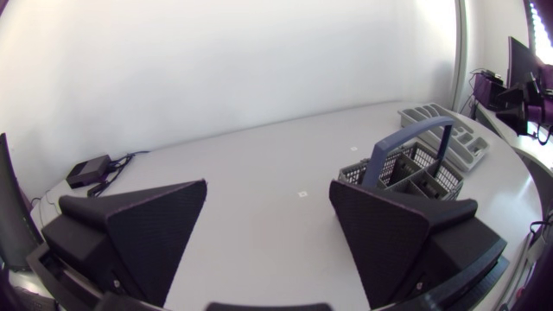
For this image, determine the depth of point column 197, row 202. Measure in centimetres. The depth is 8.9 cm.
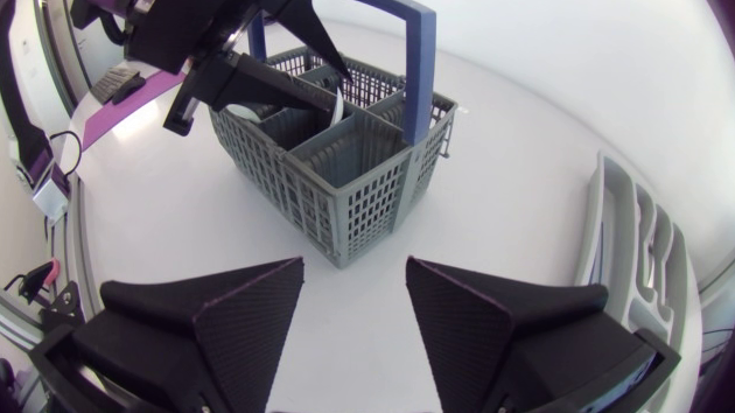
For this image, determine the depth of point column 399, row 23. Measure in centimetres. The depth is 65.0 cm.
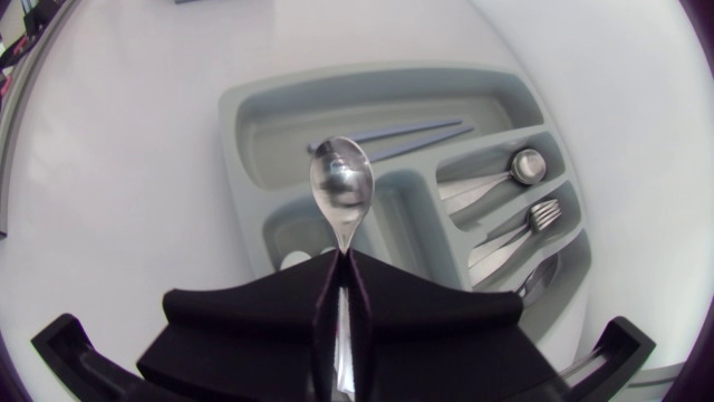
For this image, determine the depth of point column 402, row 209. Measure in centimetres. The depth is 17.9 cm.
